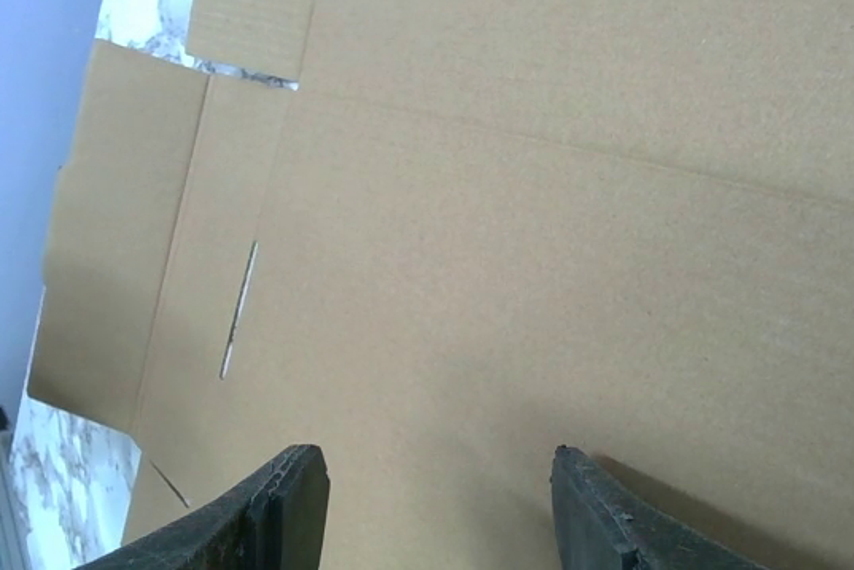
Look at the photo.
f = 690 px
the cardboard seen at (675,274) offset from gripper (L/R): right 0.049 m
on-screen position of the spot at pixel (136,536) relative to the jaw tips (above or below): below
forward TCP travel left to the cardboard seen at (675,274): 0.024 m
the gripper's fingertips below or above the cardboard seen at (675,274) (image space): below
